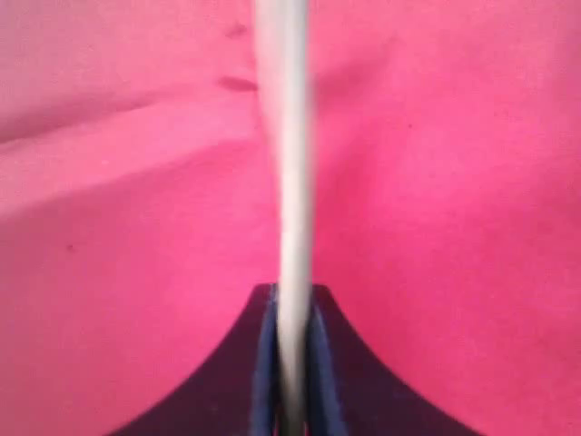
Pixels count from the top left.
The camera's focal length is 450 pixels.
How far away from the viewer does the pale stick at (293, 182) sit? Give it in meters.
0.161 m
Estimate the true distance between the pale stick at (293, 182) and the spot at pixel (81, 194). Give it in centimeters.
7.7 cm
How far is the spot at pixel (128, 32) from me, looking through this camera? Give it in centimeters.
15.5 cm
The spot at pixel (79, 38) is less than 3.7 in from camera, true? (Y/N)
N
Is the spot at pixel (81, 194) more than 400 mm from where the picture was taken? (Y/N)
N
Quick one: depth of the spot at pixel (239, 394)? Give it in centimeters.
6.8 cm
